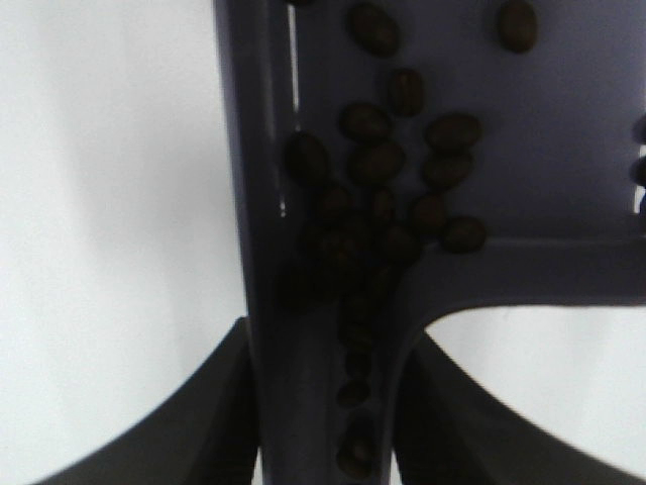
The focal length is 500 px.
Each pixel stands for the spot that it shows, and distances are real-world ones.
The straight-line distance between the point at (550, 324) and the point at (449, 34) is 0.12m.
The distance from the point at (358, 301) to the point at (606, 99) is 0.07m.
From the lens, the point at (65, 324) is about 0.17m away.
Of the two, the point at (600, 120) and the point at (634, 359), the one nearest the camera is the point at (600, 120).
